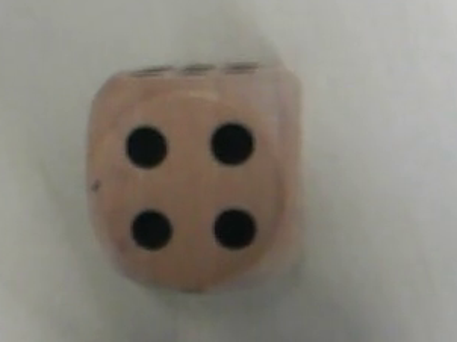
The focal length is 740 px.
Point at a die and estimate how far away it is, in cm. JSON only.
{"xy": [192, 177], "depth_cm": 10.7}
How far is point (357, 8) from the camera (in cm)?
11.3
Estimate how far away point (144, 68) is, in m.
0.122
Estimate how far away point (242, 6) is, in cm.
11.6
